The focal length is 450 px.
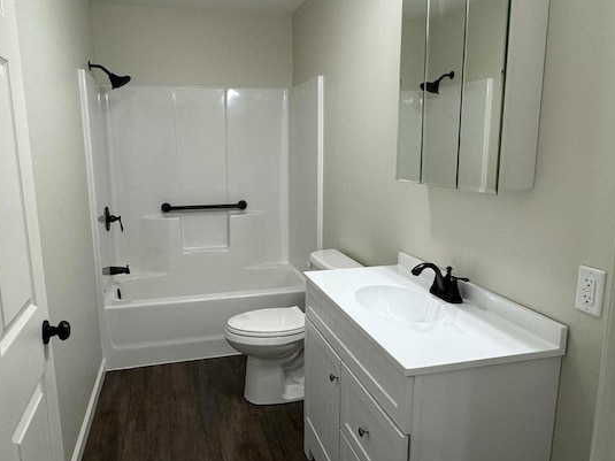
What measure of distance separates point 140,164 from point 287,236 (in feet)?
4.24

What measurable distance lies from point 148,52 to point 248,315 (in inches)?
80.6

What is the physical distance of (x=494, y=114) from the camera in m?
1.35

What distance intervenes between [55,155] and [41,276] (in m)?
0.87

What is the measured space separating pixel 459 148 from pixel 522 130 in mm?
254

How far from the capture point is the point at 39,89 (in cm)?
171

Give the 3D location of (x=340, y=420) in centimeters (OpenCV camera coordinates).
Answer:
(12, 67, 163)

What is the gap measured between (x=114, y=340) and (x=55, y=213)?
4.34 feet

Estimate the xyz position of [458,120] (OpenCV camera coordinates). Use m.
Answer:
(0.50, -0.37, 1.55)

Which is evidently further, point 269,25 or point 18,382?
point 269,25

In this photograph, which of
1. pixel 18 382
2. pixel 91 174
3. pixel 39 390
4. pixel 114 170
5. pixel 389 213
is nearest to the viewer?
pixel 18 382

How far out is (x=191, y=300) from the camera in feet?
9.70

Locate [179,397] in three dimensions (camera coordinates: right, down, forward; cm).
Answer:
(-73, 95, 257)

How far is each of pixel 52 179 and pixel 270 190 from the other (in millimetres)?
2045

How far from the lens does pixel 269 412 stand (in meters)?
2.45

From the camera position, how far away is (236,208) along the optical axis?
364 cm

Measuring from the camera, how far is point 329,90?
2797 mm

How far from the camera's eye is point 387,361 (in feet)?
4.07

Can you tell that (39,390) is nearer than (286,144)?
Yes

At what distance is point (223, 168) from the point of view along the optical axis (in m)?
3.58

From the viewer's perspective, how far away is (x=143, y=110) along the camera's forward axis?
130 inches

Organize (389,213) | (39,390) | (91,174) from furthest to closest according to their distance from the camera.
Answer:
1. (91,174)
2. (389,213)
3. (39,390)
